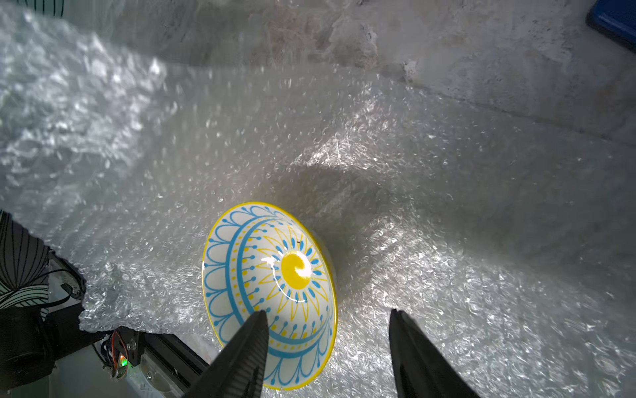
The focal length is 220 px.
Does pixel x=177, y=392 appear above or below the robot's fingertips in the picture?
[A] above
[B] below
B

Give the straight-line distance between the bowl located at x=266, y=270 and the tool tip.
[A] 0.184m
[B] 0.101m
B

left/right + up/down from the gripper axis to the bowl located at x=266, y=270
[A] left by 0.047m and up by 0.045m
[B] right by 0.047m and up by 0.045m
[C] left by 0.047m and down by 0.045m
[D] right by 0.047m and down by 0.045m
C

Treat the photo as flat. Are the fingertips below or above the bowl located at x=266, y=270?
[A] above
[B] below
B

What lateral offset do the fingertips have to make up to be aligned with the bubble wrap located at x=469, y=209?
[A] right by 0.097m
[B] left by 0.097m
A

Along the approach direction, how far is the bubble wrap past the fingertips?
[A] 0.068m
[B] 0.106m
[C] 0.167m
A

